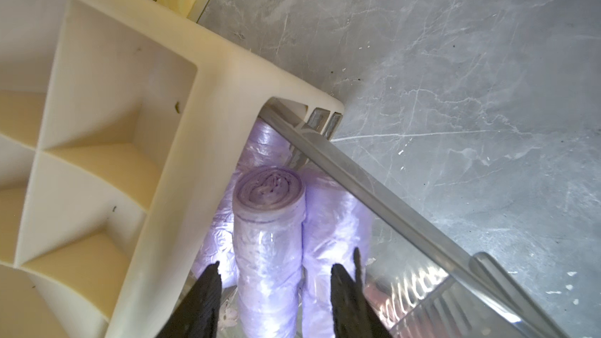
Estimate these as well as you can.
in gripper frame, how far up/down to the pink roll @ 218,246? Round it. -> Down: 0.03 metres.
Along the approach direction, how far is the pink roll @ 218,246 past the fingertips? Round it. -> Approx. 0.04 metres.
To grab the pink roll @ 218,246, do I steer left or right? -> Left.
